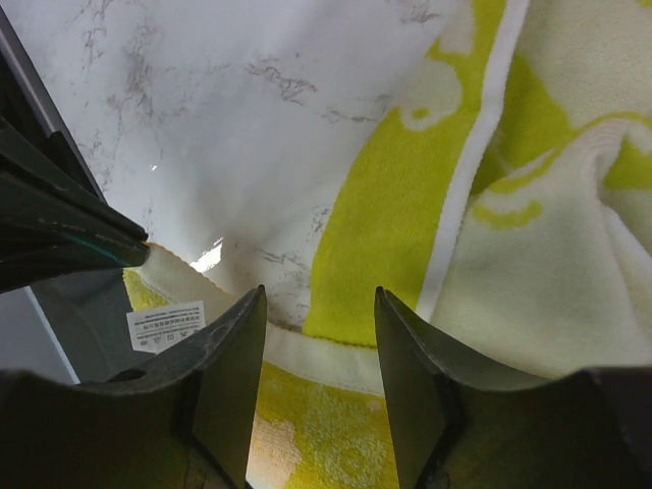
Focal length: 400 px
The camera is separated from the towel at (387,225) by 15.5 centimetres.
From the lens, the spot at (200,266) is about 23.5 centimetres away.
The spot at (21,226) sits 13.1 centimetres from the camera.
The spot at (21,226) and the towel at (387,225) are 12.7 centimetres apart.
